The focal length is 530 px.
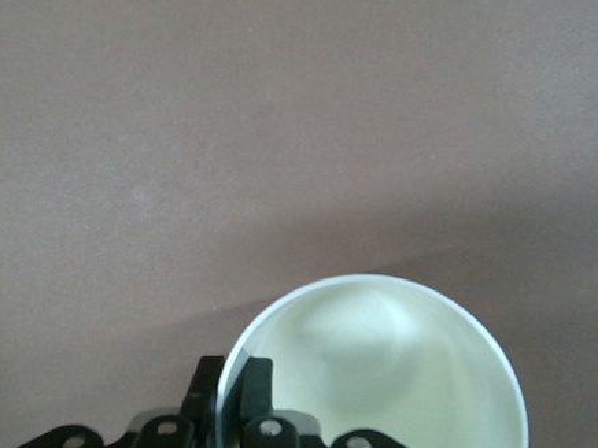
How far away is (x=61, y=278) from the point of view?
216 millimetres

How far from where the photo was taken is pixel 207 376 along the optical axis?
0.149 m

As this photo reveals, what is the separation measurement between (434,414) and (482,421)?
0.077 ft

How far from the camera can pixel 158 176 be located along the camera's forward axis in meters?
0.217

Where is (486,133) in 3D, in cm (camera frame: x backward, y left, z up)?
(-21.8, -7.5, 3.7)

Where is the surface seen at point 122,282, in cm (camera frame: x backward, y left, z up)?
(-21.7, 7.3, -2.4)

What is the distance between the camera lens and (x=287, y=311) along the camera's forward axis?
21.2 centimetres

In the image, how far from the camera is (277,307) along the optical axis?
0.506 feet

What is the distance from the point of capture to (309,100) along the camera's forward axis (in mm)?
217

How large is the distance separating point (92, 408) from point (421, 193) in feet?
0.530

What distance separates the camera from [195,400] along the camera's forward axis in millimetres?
135

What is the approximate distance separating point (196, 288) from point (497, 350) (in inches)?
4.53

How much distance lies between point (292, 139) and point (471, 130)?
72 millimetres

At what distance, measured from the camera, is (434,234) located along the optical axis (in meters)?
0.218

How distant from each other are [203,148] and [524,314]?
146 mm

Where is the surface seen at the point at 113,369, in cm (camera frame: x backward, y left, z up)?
(-21.7, 7.7, -6.0)

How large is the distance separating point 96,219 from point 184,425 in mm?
122

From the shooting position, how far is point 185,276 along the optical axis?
0.712 ft
